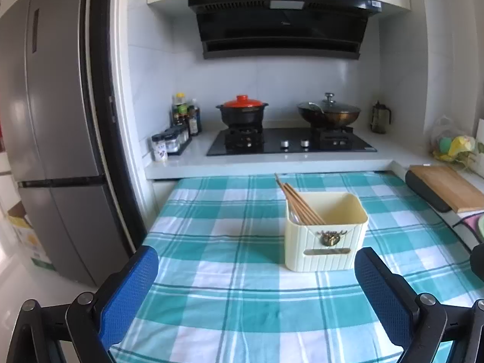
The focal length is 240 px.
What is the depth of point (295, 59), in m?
1.236
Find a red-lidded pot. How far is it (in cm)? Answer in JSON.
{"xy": [241, 112], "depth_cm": 104.1}
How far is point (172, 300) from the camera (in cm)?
40.5
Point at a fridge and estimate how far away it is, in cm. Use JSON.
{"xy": [80, 203], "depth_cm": 90.0}
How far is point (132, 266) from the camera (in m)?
0.089
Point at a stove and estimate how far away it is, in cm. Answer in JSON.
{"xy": [247, 139], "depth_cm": 110.2}
